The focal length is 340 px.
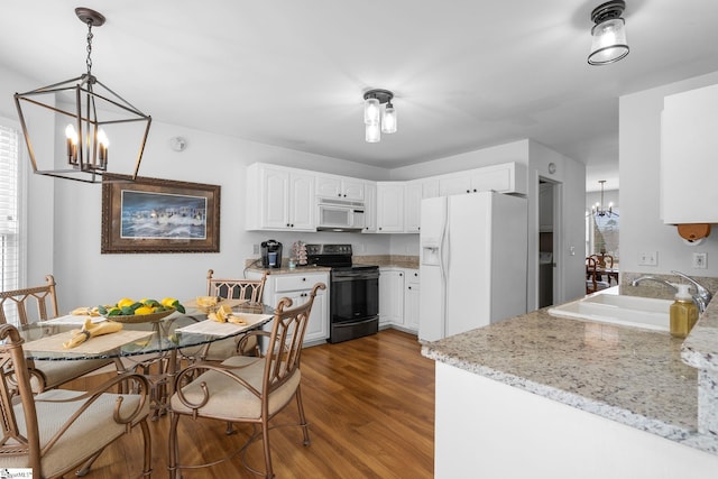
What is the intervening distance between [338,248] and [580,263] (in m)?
3.62

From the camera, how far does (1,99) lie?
7.92 feet

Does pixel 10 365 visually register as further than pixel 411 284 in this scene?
No

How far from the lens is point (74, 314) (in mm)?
2070

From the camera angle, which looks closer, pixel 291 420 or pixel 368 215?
pixel 291 420

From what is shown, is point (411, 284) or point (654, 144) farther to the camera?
point (411, 284)

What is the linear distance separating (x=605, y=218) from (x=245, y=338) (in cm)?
930

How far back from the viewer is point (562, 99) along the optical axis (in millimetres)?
2836

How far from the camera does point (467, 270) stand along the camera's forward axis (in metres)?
3.59

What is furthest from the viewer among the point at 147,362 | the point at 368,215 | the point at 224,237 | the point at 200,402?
the point at 368,215

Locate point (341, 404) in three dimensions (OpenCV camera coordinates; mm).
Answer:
(-130, 1236, 2568)

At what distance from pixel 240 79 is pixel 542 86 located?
2283 mm

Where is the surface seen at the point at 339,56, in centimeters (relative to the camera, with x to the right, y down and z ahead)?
(-13, -119, 222)

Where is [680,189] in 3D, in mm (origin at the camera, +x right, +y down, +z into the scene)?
(1514, -238, 1613)

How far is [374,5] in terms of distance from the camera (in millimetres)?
1741

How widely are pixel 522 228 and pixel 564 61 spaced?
1992mm

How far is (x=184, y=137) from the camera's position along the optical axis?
11.9 ft

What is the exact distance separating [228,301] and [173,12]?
6.01 ft

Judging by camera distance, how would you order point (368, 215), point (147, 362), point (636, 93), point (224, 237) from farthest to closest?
1. point (368, 215)
2. point (224, 237)
3. point (636, 93)
4. point (147, 362)

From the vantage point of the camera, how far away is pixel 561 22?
6.03 ft

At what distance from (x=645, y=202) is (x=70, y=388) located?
4.72 metres

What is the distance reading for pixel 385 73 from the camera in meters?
2.43

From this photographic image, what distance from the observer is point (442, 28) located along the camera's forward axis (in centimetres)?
192
